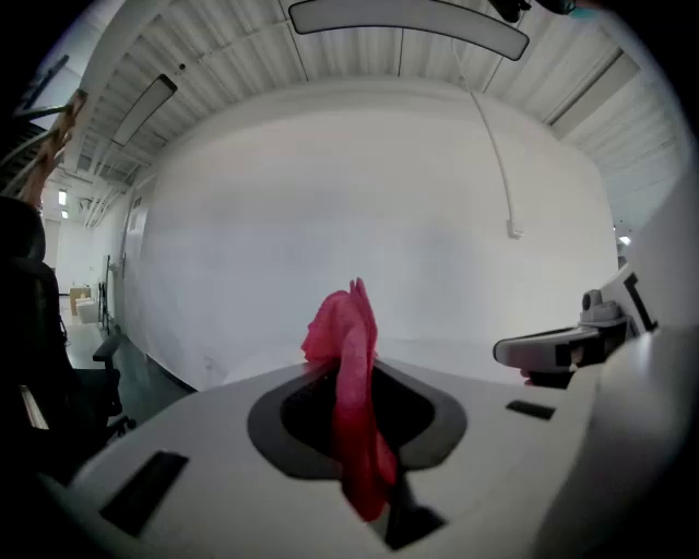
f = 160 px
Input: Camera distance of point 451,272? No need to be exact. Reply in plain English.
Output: The depth of point 451,272 is 66 cm.
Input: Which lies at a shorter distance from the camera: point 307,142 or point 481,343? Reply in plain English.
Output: Of point 481,343 and point 307,142, the one nearer the lens is point 481,343.
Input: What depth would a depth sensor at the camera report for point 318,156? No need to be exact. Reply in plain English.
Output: Seen from the camera, point 318,156 lies at a depth of 76 cm.
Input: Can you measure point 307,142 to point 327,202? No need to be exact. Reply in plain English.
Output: Point 307,142 and point 327,202 are 44 cm apart.
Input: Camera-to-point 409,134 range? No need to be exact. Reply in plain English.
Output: The depth of point 409,134 is 70 cm.
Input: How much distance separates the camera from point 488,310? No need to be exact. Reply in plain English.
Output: Measured from the camera, point 488,310 is 63 cm away.
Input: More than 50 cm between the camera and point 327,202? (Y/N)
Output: Y
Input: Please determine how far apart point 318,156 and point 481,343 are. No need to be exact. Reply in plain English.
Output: The estimated distance from point 481,343 to point 318,156 is 125 cm.
